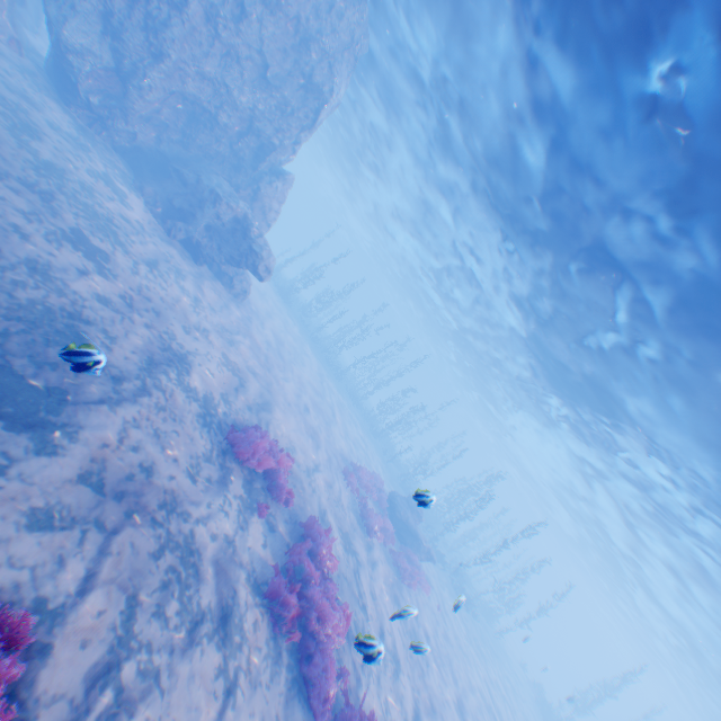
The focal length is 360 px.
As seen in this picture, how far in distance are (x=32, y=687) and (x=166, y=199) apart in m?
16.2

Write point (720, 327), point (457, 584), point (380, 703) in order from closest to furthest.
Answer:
1. point (380, 703)
2. point (720, 327)
3. point (457, 584)

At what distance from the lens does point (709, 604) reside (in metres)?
20.7

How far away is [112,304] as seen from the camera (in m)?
8.47

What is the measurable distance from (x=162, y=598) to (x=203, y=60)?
17.9m

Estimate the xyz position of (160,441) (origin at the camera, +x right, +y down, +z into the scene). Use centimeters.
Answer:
(-400, 161, 721)

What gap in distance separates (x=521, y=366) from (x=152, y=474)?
81.2 ft

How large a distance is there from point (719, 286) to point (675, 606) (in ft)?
96.7

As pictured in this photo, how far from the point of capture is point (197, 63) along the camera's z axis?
14.0 m

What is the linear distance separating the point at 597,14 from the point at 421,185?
1530cm

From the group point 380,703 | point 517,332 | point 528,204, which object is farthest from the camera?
point 517,332

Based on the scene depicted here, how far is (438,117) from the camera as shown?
16.3 meters

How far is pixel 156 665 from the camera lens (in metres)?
4.64

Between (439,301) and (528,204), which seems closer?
(528,204)

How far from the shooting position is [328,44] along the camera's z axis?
1623 cm

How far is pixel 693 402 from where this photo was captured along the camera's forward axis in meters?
12.3

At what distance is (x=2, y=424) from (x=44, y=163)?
325 inches

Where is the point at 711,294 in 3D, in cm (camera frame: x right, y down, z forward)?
(916, -172, 941)

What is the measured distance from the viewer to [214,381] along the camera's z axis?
1087 cm

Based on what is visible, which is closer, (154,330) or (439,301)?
(154,330)

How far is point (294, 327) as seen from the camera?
29.9m

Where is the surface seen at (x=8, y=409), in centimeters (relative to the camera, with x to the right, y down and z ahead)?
(-500, 70, 512)

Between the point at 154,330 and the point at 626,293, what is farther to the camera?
the point at 626,293
